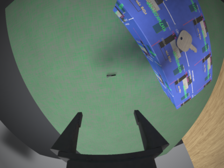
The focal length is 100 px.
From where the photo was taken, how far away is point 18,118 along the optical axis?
1569 millimetres

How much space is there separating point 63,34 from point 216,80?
1.615 feet

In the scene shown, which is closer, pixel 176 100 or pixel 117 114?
pixel 176 100

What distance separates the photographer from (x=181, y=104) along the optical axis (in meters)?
0.156

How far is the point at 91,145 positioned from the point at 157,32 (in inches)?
17.40

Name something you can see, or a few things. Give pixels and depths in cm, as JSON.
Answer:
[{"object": "box", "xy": [161, 46], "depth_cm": 9.8}, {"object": "key", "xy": [185, 41], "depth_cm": 9.1}, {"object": "bolt", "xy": [110, 75], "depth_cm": 18.4}]

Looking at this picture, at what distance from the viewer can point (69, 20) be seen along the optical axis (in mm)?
127

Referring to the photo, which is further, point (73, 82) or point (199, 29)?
point (73, 82)

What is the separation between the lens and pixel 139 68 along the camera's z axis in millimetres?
184

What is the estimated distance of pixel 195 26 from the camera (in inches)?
3.19

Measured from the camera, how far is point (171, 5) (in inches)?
2.79

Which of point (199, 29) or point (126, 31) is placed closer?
point (199, 29)

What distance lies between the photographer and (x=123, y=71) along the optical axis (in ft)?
0.608

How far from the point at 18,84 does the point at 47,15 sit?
1.759m

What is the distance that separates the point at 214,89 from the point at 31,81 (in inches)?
33.54

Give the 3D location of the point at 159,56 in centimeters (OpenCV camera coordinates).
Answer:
(5.7, -3.3, 10.5)

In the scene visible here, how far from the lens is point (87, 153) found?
1.365ft

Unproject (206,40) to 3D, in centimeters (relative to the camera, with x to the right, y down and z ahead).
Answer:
(14.7, -6.7, 9.0)
